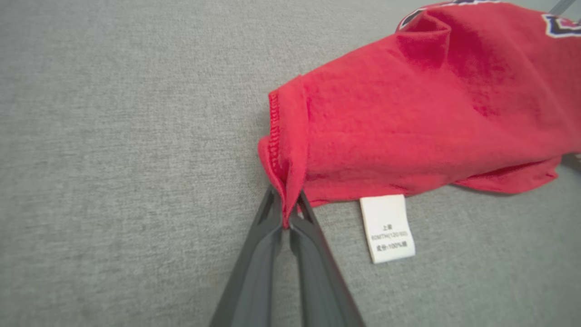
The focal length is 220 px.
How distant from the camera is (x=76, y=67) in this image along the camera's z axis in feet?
0.39

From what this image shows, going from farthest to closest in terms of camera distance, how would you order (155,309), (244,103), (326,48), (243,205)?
(326,48) → (244,103) → (243,205) → (155,309)

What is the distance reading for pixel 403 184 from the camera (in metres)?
0.12

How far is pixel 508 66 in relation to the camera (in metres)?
0.13

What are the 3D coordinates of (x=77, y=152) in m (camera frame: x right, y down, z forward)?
(-0.096, -0.010, 0.096)

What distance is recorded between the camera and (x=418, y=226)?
0.12 m

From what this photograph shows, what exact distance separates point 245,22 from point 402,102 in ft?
0.48

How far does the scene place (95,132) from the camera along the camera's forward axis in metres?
0.10

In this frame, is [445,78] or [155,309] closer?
[155,309]

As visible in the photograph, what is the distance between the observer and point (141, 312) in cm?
7.7

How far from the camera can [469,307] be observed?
0.11m

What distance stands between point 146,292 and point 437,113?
0.16 metres

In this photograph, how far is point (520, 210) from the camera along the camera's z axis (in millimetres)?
157

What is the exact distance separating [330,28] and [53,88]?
21.8 centimetres

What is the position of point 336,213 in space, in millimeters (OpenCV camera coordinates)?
(24, 21, 115)

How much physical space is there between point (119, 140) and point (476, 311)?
0.20m

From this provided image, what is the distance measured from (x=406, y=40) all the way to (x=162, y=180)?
0.507 feet

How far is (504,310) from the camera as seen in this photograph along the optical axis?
0.384ft

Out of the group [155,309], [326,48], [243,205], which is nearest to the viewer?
[155,309]

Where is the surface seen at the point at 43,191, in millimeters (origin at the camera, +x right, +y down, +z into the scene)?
(-101, 8, 86)

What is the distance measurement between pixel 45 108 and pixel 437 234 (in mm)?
219

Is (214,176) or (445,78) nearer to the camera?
(214,176)
